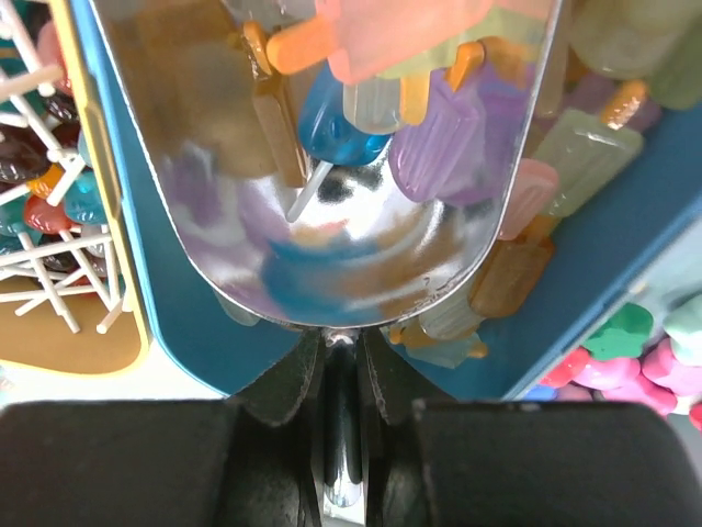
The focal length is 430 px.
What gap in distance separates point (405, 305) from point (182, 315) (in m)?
0.066

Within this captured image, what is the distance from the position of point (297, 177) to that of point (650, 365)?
0.456ft

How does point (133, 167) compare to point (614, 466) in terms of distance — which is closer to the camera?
point (614, 466)

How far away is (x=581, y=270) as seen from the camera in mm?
95

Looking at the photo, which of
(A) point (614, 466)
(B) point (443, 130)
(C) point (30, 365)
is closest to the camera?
(A) point (614, 466)

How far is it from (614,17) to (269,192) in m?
0.076

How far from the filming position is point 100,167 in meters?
0.078

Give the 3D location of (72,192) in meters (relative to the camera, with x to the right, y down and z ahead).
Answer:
(-0.071, -0.018, 0.109)

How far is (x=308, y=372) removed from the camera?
0.297 feet

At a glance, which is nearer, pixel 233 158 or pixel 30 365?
pixel 233 158

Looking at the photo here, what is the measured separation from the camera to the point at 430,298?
0.108 m

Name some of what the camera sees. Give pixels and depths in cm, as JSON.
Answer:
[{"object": "shiny metal scoop", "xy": [318, 247], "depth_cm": 10.9}, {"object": "blue oval tray", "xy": [197, 340], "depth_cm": 13.6}]

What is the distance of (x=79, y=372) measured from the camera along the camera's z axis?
0.463 ft

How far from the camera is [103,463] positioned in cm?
3.1

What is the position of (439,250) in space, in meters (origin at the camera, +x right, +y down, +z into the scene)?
(0.022, -0.003, 0.105)

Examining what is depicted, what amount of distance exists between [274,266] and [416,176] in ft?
0.134

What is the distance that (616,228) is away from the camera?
86 mm

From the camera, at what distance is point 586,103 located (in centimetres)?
8.0
